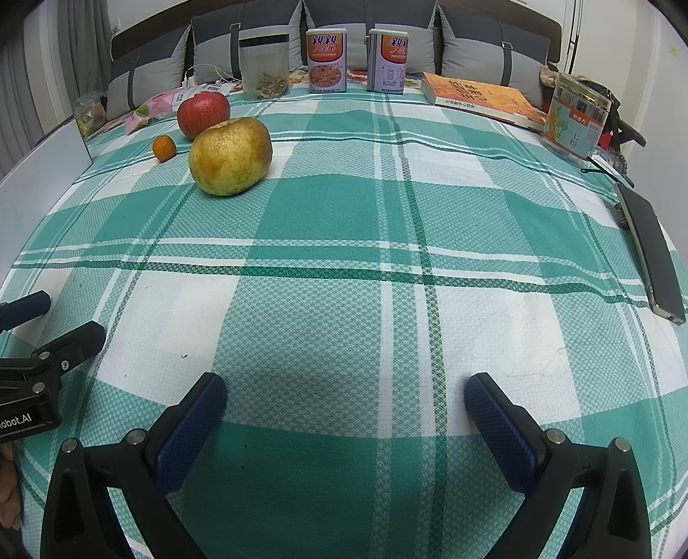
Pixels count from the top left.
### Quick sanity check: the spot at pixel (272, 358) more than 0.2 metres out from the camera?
no

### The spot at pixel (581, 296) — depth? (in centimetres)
Looks like 13.4 centimetres.

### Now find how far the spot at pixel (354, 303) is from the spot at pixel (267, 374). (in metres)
Around 0.052 metres.

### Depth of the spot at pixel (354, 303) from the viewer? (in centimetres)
Somewhere near 13.4 centimetres.

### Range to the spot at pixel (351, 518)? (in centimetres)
I'd say 7.4 centimetres.

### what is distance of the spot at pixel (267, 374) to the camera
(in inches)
4.4 inches, roughly.

